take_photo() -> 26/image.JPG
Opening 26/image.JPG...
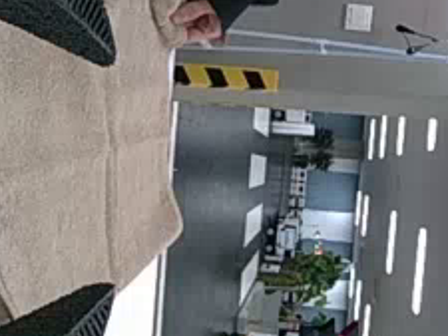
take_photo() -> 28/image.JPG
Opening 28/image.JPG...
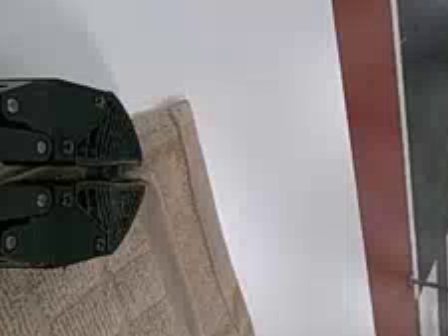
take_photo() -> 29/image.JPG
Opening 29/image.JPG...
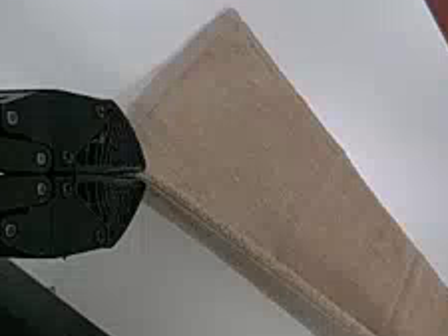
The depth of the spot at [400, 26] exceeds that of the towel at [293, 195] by 0.4 feet.
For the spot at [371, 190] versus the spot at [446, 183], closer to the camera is the spot at [371, 190].
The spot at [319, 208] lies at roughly 1.5 feet from the camera.
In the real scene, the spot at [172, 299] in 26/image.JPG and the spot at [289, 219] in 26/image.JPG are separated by 11.5 feet, point to point.
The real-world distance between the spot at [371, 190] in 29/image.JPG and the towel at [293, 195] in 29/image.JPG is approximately 0.4 feet.
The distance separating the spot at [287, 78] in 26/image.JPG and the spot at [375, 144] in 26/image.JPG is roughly 15.8 feet.
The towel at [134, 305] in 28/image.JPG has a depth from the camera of 0.8 feet.
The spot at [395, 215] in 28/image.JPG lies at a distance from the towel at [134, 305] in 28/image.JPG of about 10.6 feet.
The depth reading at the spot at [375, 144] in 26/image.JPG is 21.2 feet.
